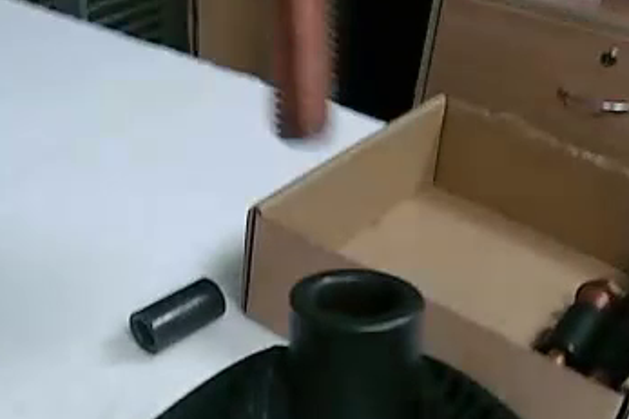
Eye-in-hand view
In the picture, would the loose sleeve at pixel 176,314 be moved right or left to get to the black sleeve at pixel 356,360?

right

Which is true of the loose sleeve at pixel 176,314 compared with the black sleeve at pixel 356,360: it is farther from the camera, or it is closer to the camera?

farther

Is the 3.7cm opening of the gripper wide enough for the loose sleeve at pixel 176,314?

yes

